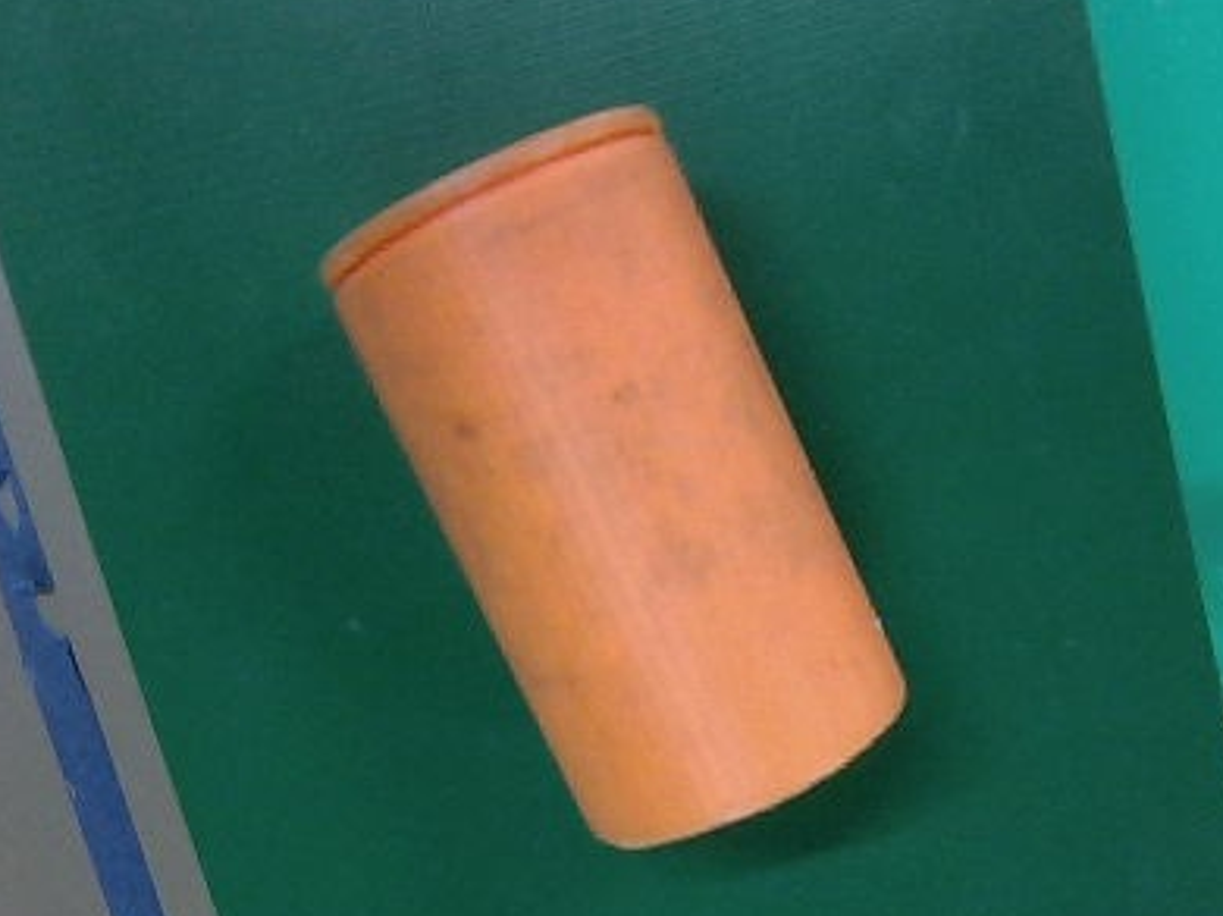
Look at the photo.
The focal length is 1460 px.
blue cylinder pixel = No blue cylinder visible
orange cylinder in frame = Yes
